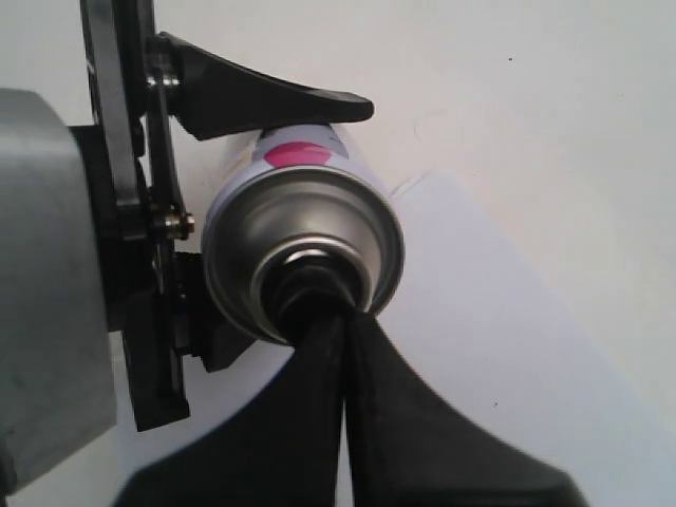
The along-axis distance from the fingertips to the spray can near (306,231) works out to 34 mm.
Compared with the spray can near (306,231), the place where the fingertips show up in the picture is lower.
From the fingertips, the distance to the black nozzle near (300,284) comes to 28 mm.
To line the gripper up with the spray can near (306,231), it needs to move 10 mm left.
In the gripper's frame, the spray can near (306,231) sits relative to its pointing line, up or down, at 24 mm up.
